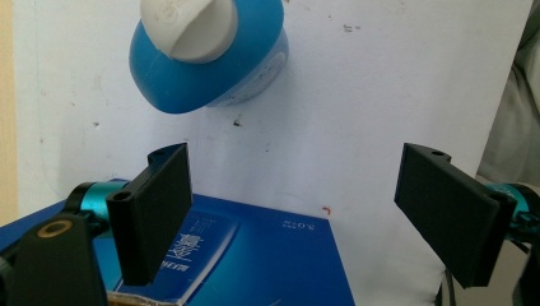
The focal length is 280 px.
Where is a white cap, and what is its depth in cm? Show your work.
Position in the image: (190, 26)
Endpoints: (147, 31), (236, 31)
Span in pixels = 236 − 147 = 89 px
Real span ≈ 3.2 cm
Depth = focal length × real span ÷ span in pixels = 280 × 3.2 ÷ 89 = 10.1 cm
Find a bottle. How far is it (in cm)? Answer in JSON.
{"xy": [209, 52], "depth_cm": 10.3}
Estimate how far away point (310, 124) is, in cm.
28.8
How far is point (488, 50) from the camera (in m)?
0.265
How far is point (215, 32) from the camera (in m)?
0.098
